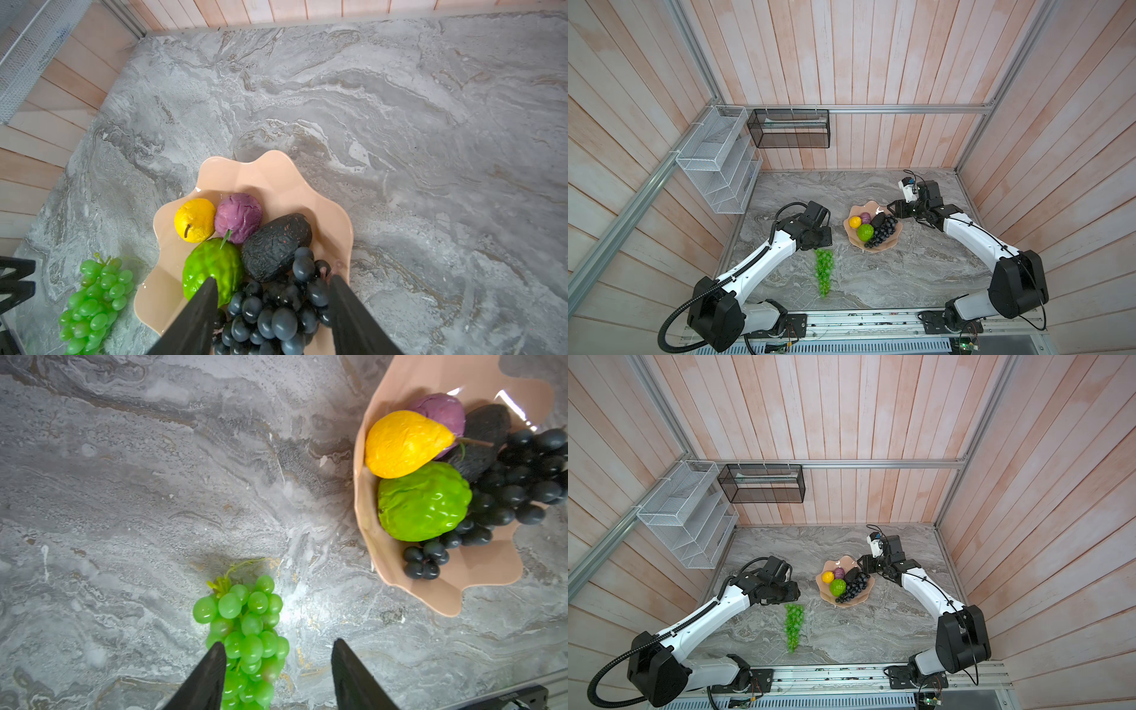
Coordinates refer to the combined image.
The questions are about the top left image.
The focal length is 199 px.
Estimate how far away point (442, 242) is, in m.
0.203
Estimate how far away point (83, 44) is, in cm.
55.2
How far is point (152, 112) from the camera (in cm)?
45.6
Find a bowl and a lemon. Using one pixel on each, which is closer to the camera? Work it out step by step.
Bowl: at (264, 178), depth ≈ 25.3 cm
Lemon: at (195, 220), depth ≈ 22.3 cm
Depths: 22.3 < 25.3
Answer: lemon
